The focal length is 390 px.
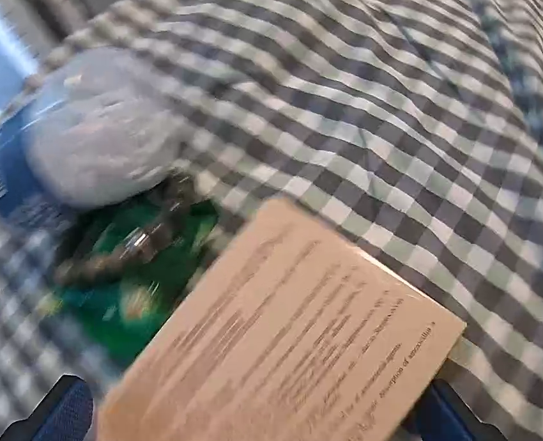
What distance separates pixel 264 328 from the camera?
10.7cm

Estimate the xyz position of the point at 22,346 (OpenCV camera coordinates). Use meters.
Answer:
(-0.116, 0.056, 0.150)

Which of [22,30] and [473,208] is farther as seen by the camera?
[22,30]

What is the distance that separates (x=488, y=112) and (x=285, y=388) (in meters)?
0.16

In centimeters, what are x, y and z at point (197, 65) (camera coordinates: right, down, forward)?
(-3.9, -8.4, 19.9)

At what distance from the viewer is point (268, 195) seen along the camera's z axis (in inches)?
6.38

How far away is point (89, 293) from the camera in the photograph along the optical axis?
0.14 m

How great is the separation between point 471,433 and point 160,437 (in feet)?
0.28

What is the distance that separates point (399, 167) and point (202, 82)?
4.23 inches

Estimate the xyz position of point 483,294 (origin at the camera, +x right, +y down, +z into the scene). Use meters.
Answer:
(0.077, 0.025, 0.126)

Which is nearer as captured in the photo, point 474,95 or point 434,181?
point 434,181

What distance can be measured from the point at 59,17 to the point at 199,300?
143.1 centimetres

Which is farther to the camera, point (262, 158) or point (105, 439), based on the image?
point (262, 158)

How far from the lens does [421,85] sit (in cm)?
18.1

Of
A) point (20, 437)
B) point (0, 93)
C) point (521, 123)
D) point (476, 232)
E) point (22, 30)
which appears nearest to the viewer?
point (20, 437)

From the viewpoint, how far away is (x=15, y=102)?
0.20 meters

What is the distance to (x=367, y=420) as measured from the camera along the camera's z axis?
0.300 ft

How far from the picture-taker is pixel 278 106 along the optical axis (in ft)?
0.60

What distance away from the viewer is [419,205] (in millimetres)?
148

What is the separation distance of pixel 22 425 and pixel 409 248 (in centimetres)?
13.5

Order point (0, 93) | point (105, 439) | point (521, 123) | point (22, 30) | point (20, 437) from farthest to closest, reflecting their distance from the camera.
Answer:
point (0, 93), point (22, 30), point (521, 123), point (105, 439), point (20, 437)

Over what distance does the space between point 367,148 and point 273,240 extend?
7.3cm

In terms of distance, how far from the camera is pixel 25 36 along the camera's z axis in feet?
3.45
